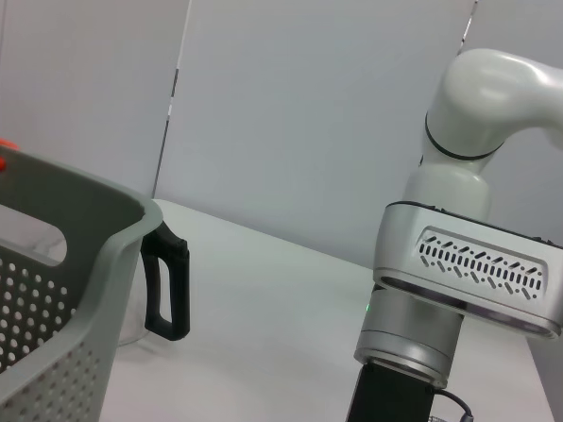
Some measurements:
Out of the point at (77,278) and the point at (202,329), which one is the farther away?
The point at (202,329)
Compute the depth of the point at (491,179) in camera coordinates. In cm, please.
Approx. 81.7 centimetres
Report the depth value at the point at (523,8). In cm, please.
Approx. 76.8 centimetres
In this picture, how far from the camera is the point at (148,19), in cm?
Approx. 75.9 centimetres
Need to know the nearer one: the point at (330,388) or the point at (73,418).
The point at (73,418)
